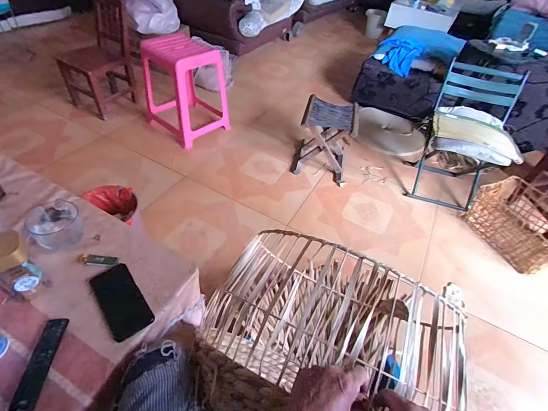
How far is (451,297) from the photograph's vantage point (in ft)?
1.762

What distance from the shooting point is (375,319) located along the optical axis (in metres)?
0.908

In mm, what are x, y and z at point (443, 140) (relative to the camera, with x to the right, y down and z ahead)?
(726, -280, 1284)

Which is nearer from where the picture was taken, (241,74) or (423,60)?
(423,60)

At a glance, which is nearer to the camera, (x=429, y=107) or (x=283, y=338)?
(x=283, y=338)

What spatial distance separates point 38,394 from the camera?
49.1 cm

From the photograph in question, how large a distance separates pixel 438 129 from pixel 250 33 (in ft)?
4.916

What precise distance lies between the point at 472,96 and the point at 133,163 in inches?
70.84

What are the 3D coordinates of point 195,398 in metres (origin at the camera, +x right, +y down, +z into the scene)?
(-0.131, 0.323, 0.503)

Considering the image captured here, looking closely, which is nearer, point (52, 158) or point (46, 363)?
point (46, 363)

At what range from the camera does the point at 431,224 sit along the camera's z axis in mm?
1471

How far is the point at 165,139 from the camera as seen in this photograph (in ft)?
5.650

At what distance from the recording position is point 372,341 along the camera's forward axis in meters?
0.882

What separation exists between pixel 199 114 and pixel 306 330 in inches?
59.79

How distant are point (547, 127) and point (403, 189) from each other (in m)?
0.935

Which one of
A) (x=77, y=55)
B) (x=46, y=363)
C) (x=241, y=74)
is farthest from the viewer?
(x=241, y=74)

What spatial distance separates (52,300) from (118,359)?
0.629 feet

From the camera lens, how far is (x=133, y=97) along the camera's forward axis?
6.316 feet

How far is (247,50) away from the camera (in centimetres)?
245.0

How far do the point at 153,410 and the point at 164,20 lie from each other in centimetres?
226.5

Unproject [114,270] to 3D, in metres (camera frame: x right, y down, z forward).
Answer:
(-0.354, 0.145, 0.664)

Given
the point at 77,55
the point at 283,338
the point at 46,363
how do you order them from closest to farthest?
1. the point at 46,363
2. the point at 283,338
3. the point at 77,55

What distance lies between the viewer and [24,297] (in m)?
0.591
